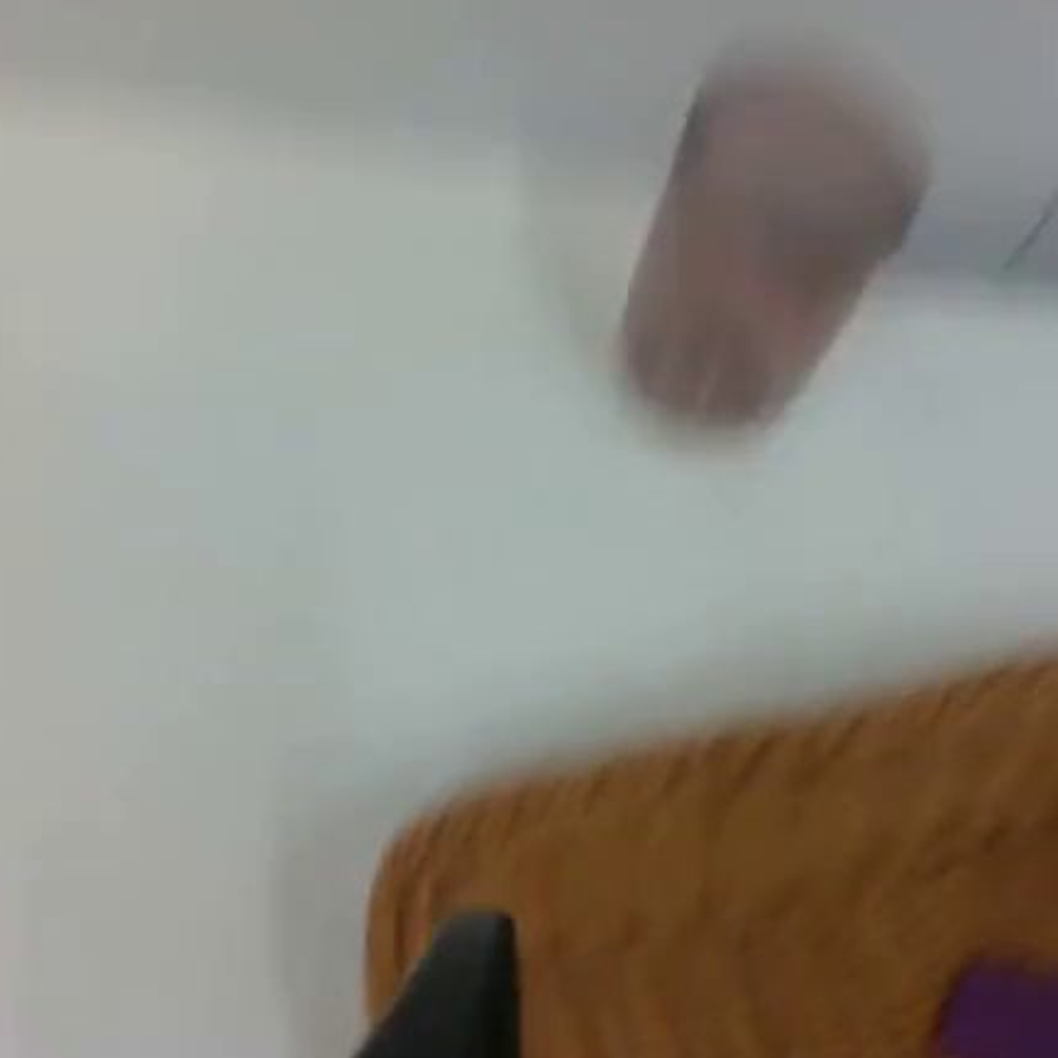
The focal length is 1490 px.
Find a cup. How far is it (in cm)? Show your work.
Pixel: (763, 245)
Opposite edges: (704, 426), (836, 74)
Span in the image = sqrt((836 - 704)**2 + (426 - 74)**2) = 376 px
True span ~ 11.8 cm
Depth = focal length * true span / span in the image = 1490 * 11.8 / 376 = 46.8 cm
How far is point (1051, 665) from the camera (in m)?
0.43
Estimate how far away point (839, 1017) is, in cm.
42.8
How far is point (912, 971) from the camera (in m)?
0.44
